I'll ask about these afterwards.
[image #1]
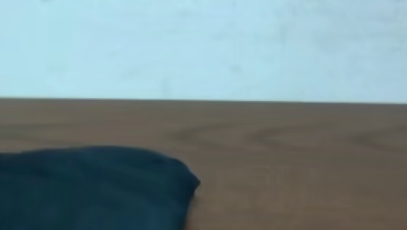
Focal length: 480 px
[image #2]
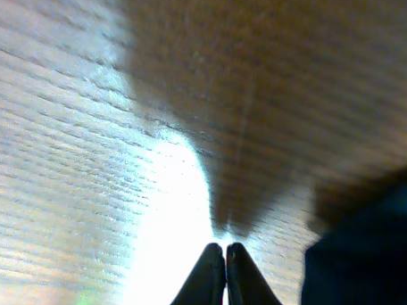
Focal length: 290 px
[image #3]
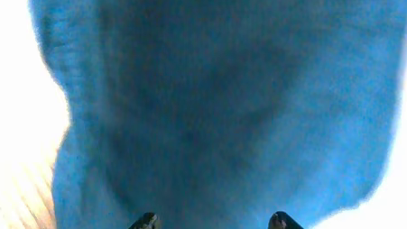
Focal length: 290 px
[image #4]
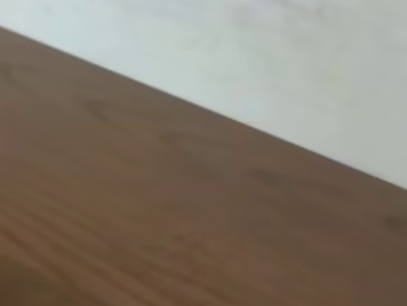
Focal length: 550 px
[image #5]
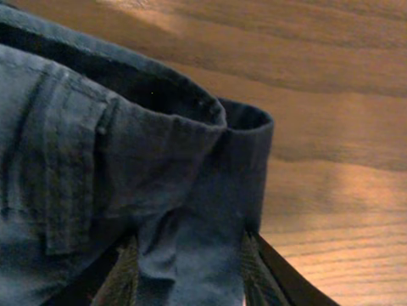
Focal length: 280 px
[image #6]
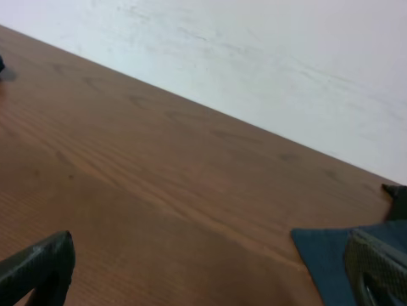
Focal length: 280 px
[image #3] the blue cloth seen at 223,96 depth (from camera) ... 19.8 centimeters
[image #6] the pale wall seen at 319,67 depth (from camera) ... 52.3 centimeters
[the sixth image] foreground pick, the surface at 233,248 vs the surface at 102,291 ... the surface at 102,291
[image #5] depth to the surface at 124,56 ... 8.2 centimeters
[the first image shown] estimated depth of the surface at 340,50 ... 59.2 centimeters
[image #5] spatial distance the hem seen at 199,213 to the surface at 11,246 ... 6.3 centimeters
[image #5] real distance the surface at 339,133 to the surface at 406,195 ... 4.5 centimeters
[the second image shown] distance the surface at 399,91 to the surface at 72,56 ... 7.4 centimeters
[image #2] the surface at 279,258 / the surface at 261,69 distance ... 7.4 centimeters
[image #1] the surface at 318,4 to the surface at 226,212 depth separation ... 17.0 centimeters
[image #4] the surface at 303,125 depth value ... 61.3 centimeters
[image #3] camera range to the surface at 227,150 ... 20.9 centimeters
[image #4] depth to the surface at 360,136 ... 59.1 centimeters
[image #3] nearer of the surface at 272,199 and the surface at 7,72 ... the surface at 7,72
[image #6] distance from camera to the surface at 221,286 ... 26.8 centimeters
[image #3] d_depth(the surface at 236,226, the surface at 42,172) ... 6.2 centimeters
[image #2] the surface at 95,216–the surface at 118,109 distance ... 4.5 centimeters
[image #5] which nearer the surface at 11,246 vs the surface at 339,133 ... the surface at 11,246
